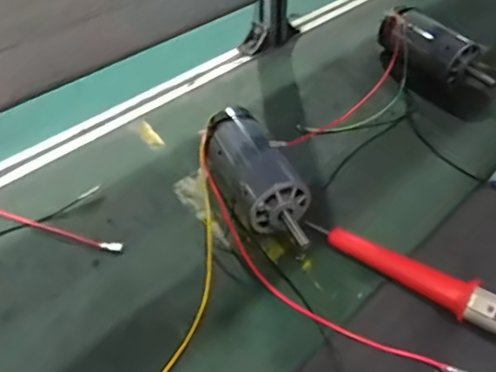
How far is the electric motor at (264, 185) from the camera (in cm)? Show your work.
Opposite edges: (210, 117), (305, 248)
Actual size ≈ 18.1 cm
Size in the image = √((305 − 210)² + (248 − 117)²) = 162 px
Focal length ≈ 510 px
Depth = focal length × actual size / size in the image = 510 × 18.1 / 162 = 57.0 cm
